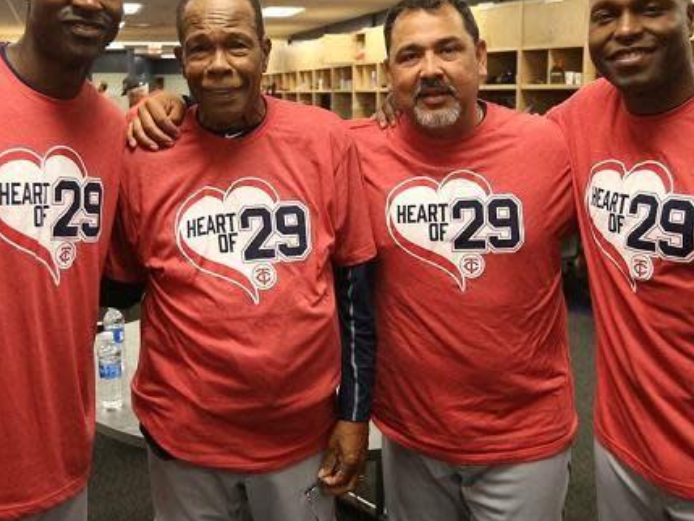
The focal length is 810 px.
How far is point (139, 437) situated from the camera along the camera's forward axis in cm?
208

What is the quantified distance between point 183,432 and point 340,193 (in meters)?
0.58

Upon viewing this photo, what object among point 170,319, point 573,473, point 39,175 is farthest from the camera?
point 573,473

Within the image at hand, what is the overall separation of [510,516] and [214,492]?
62 centimetres

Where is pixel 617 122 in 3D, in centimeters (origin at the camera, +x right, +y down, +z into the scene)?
(53, -27, 160)

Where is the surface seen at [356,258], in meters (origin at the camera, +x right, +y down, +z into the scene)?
(0.02, 0.00, 1.67)

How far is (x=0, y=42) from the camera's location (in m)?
1.43

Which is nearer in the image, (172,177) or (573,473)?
(172,177)

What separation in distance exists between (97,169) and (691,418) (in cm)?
116

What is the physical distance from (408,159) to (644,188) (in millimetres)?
491

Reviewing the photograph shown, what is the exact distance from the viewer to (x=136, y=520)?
2958 millimetres

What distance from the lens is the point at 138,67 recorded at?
25630 millimetres

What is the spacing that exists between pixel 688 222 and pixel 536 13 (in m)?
6.09

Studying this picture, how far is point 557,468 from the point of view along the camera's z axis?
1728 mm

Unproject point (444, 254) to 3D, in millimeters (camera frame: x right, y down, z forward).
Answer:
(201, -12, 1688)

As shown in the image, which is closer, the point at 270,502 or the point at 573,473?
the point at 270,502

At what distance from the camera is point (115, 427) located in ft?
7.10

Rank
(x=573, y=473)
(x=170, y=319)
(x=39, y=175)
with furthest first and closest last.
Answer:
(x=573, y=473) → (x=170, y=319) → (x=39, y=175)

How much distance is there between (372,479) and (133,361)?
1123mm

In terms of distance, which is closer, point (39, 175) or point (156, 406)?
point (39, 175)

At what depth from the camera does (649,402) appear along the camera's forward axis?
151 cm

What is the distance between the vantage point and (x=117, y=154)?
5.02ft

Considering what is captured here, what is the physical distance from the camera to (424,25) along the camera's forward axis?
172 centimetres
